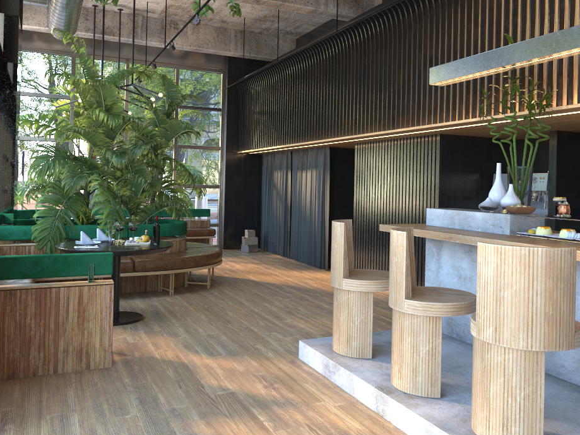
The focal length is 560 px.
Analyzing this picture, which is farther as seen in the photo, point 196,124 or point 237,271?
point 196,124

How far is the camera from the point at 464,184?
667cm

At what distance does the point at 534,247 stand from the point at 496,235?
1440 mm

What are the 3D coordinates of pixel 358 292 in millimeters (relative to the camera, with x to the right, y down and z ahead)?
(497, 538, 4047)

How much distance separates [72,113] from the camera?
1078 cm

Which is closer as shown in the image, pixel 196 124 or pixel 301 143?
pixel 301 143

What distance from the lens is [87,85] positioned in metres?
7.28

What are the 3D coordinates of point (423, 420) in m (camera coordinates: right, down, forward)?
(0.72, 1.08, 3.03)

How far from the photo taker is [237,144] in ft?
39.0

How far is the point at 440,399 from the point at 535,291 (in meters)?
1.06

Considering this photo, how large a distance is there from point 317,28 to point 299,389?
27.2ft

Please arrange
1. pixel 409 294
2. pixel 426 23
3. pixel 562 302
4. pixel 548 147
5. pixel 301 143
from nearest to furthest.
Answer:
pixel 562 302
pixel 409 294
pixel 426 23
pixel 548 147
pixel 301 143

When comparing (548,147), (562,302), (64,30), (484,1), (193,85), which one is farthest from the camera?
(193,85)

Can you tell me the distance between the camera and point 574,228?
11.5ft

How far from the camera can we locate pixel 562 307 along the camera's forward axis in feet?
8.39

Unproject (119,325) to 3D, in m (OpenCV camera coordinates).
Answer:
(-1.62, 1.03, 5.58)

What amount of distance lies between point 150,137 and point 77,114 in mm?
3602

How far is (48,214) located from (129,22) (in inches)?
198

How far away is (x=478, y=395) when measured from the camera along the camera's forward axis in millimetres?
2810

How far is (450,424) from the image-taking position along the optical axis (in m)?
2.96

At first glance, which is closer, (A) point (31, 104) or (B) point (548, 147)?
(B) point (548, 147)

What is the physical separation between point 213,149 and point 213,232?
1.81 metres

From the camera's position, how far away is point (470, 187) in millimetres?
6711
